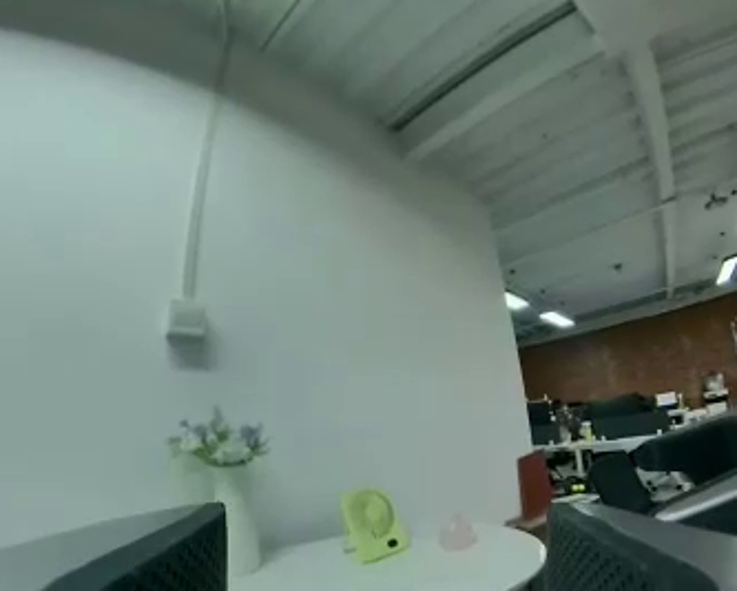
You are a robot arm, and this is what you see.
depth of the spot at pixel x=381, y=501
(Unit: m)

It's about 0.69 metres away.

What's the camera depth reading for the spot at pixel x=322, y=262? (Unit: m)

Maybe 1.17 metres.

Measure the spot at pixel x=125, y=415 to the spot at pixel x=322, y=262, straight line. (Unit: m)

Roughly 0.76 metres in a straight line.

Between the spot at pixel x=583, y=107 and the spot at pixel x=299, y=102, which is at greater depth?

The spot at pixel x=583, y=107 is further away.

